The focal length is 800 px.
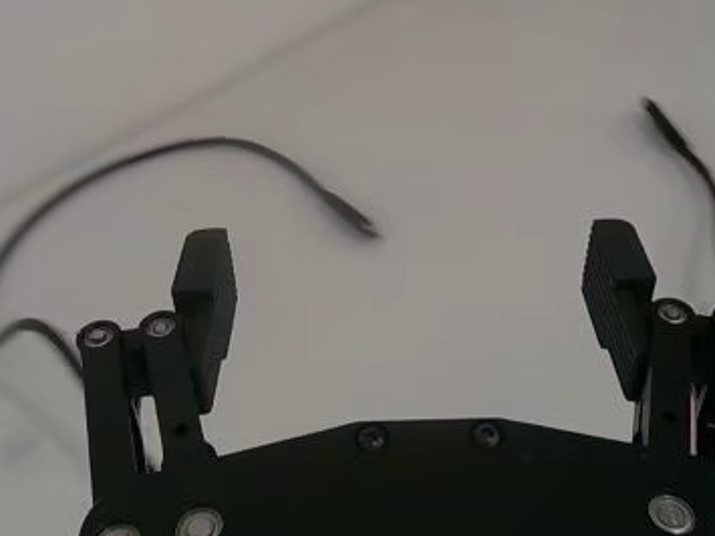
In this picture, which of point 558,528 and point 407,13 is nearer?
point 558,528

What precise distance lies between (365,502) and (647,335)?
0.071 metres

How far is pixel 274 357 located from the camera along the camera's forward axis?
0.321m

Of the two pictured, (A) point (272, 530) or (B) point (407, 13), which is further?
(B) point (407, 13)

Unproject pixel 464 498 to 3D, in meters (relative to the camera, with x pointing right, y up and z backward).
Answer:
(0.014, -0.030, -0.106)

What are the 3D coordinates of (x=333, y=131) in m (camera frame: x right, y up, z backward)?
(-0.013, 0.077, -0.444)

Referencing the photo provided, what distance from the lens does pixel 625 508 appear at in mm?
104

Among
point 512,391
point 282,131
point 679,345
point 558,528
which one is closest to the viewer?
point 558,528

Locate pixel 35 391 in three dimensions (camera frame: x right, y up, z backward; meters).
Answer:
(-0.147, -0.056, -0.371)

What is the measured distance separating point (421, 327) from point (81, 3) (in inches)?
11.83

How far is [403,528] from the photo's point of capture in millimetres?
103

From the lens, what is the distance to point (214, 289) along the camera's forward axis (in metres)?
0.159

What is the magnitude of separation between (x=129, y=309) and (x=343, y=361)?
0.122m

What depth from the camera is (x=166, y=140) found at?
1.580ft

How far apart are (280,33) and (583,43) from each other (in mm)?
214

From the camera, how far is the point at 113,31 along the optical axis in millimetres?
487

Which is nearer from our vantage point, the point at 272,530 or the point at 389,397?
the point at 272,530

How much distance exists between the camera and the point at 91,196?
461 millimetres

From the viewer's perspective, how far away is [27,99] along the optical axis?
470 mm

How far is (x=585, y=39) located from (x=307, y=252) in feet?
0.839

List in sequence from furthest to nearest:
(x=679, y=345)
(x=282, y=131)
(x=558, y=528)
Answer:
(x=282, y=131)
(x=679, y=345)
(x=558, y=528)

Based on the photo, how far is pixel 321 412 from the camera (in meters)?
0.297

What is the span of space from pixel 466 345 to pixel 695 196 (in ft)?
0.473
